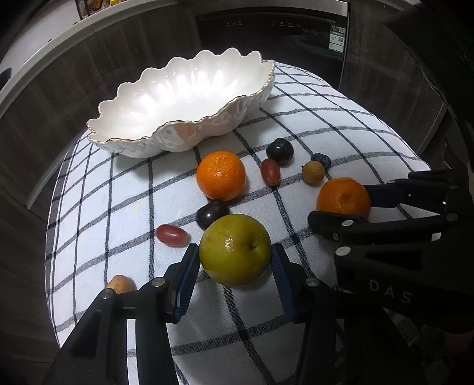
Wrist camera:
Let's figure out how wide the green apple @ (236, 245) is. Report lengths in inches. Return JSON.
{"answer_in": 1.7}
Give me the depth of the checked cloth @ (234, 336). Report lengths in inches. Return JSON.
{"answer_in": 4.1}
hey which is further back, the white scalloped bowl @ (186, 102) or the small brown fruit @ (313, 170)
Return JSON.
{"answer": "white scalloped bowl"}
